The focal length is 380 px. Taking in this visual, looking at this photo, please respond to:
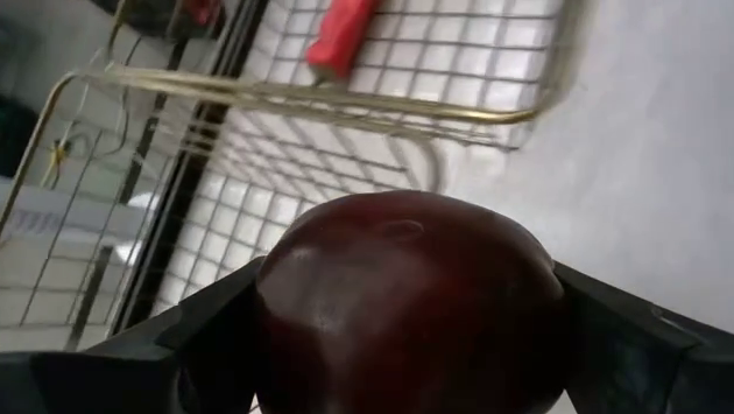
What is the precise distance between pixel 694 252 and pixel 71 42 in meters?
2.772

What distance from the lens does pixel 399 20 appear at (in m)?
0.312

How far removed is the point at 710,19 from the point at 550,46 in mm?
87

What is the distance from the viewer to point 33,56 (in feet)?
7.216

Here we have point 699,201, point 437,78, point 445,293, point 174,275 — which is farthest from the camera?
point 174,275

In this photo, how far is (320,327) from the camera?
0.073 metres

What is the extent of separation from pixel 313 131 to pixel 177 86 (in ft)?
0.423

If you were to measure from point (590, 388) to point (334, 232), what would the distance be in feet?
0.209

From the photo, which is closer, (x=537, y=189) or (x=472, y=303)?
(x=472, y=303)

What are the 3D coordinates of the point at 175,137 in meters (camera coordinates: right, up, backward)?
(-0.186, 0.068, -0.366)

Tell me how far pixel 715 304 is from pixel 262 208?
0.308 metres

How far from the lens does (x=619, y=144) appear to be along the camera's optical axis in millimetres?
233

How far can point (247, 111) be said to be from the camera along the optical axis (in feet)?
1.157

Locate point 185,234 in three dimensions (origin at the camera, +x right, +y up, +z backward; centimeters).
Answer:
(-16.9, -2.6, -35.0)

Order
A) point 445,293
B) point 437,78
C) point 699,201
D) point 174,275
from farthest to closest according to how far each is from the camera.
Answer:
point 174,275
point 437,78
point 699,201
point 445,293

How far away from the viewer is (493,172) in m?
0.258

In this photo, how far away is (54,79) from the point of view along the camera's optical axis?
207.4cm

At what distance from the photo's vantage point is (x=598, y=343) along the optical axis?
7.6cm

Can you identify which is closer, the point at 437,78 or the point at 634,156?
the point at 634,156

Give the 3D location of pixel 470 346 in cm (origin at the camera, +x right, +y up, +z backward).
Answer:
(1.9, -2.6, -7.0)

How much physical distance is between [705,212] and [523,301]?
0.210m

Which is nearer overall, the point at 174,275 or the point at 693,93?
the point at 693,93

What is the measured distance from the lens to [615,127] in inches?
9.26
